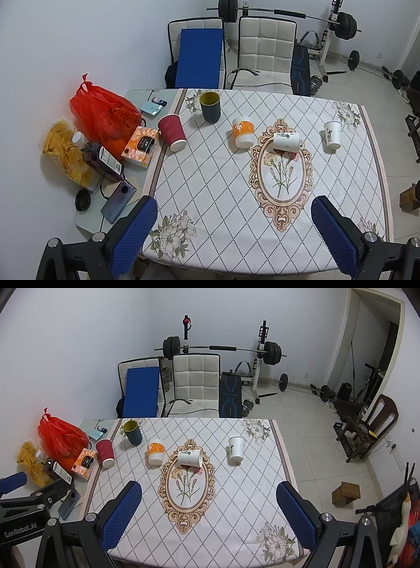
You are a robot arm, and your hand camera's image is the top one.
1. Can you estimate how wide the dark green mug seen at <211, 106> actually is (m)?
About 0.067 meters.
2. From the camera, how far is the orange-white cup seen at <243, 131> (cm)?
About 61.0 centimeters.
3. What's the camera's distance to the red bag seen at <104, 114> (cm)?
About 53.9 centimeters.
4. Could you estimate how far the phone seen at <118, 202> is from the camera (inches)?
About 20.6 inches.
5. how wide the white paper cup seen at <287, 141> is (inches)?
About 2.5 inches.
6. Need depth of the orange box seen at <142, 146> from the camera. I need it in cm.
About 59.4 centimeters.
